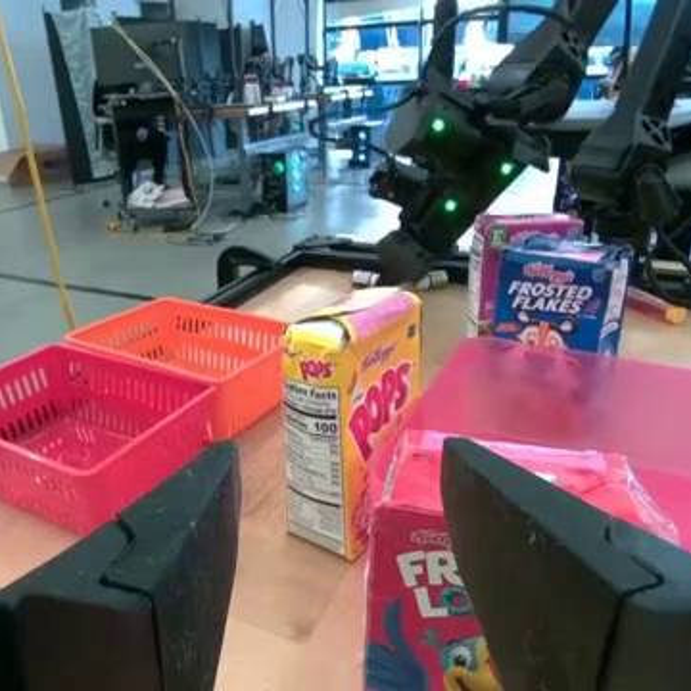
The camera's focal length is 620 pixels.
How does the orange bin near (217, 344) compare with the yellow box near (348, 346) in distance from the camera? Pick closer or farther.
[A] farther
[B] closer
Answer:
A
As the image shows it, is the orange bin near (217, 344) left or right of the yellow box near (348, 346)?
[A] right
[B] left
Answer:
B
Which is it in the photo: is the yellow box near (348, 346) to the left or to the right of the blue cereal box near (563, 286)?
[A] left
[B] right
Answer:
A
